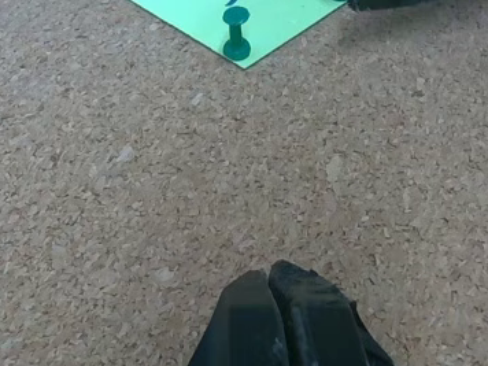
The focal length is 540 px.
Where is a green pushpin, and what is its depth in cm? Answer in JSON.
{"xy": [237, 47], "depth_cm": 14.6}
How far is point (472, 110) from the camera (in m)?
0.132
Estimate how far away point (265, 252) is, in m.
0.110
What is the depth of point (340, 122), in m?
0.131
